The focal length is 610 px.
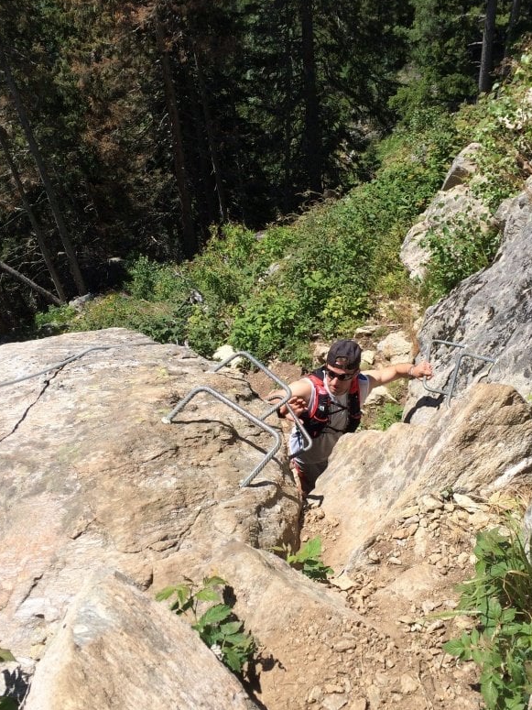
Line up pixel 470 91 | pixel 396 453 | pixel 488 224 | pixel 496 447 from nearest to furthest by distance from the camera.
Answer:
pixel 496 447
pixel 396 453
pixel 488 224
pixel 470 91

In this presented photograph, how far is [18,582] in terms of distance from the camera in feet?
11.0

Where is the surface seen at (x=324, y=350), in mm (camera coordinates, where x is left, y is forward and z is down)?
(-795, 8227, -61)

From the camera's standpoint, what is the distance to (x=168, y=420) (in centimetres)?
436

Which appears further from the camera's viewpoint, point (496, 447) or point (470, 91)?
point (470, 91)

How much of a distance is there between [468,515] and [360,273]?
5904mm

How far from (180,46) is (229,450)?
60.4 feet

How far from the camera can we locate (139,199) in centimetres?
2435

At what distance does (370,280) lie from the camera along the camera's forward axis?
874 cm

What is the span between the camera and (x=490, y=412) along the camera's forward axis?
349 centimetres

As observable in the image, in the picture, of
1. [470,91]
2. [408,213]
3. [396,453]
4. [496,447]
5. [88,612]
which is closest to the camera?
[88,612]

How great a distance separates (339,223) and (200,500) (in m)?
7.73

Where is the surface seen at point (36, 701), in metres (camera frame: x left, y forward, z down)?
(0.84, 2.25, 1.27)

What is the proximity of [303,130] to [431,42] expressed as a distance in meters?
5.84

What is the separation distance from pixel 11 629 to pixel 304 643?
1.52 meters

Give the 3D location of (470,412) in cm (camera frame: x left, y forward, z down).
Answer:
(-120, 354, 34)

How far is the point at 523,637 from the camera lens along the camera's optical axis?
257cm

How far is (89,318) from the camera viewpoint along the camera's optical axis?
15.2 m

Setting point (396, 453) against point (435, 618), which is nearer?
point (435, 618)

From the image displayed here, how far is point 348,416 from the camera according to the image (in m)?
5.09

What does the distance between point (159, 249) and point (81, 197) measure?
476 cm

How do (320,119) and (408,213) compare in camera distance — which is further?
(320,119)

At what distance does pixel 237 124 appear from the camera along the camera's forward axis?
22.8m
